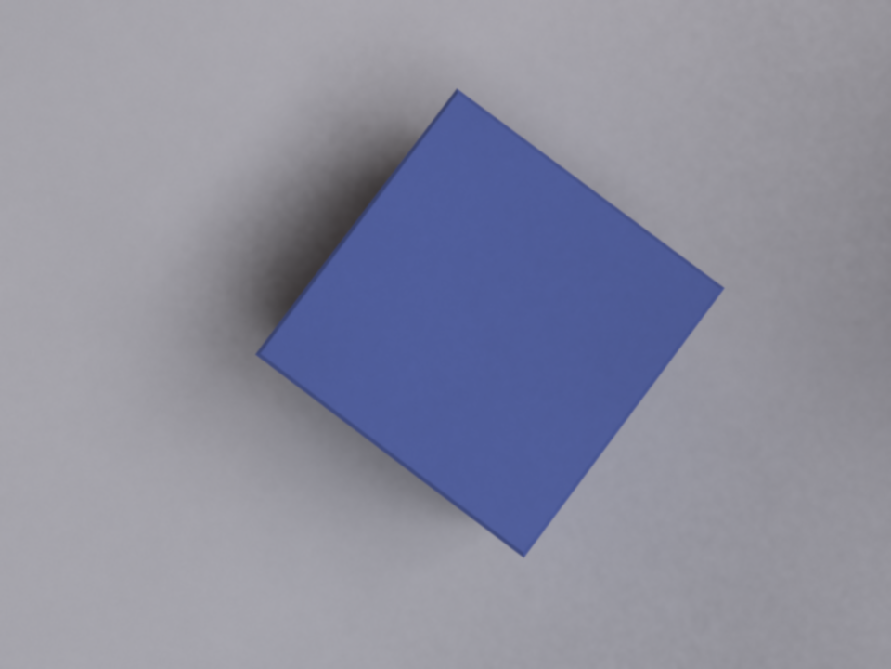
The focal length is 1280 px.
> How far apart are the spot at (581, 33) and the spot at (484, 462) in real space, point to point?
roughly 10.8 cm
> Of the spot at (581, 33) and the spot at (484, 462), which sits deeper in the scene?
the spot at (581, 33)
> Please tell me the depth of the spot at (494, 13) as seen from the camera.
roughly 27.6 cm
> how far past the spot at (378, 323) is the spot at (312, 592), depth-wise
roughly 5.5 cm
